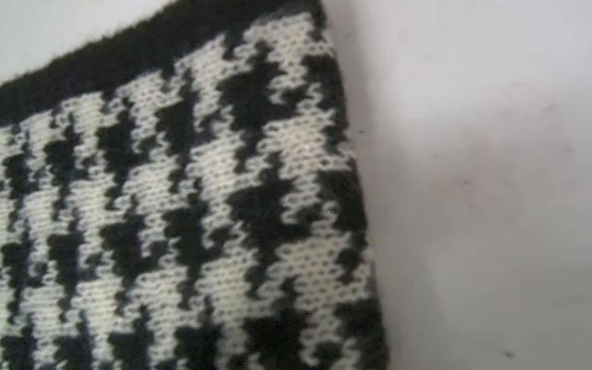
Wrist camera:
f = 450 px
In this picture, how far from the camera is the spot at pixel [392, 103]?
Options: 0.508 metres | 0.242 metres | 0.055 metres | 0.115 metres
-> 0.115 metres
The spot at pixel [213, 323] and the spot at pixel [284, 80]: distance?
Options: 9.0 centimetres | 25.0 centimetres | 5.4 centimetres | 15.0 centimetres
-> 5.4 centimetres
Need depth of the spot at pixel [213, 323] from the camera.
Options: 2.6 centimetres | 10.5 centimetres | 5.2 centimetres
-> 10.5 centimetres
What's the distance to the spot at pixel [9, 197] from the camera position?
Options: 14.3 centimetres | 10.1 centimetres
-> 14.3 centimetres
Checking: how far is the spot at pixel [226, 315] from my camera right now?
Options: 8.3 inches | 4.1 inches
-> 4.1 inches
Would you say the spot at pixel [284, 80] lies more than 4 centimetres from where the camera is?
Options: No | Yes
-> Yes
